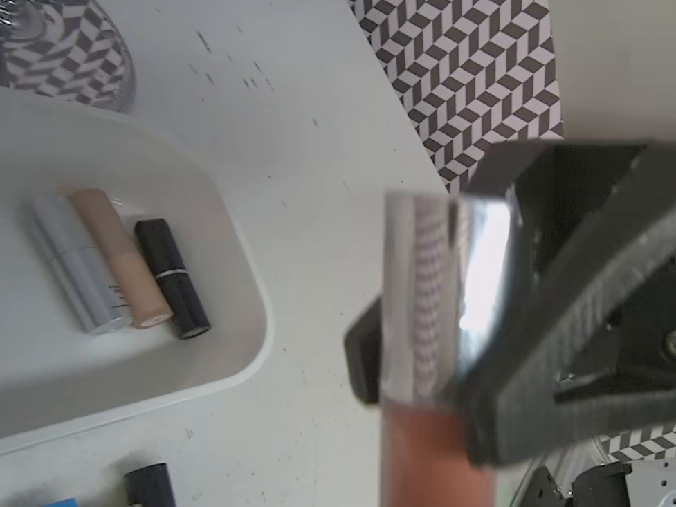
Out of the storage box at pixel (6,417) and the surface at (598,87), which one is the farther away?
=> The storage box at pixel (6,417)
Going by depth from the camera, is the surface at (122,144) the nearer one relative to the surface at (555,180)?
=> No
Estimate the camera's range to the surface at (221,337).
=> 36.3 cm
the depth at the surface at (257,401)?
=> 38.3 cm
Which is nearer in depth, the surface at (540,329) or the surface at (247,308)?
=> The surface at (540,329)
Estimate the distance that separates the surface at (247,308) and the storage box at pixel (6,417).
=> 12.5 cm
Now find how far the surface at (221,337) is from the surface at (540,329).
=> 31.1 cm
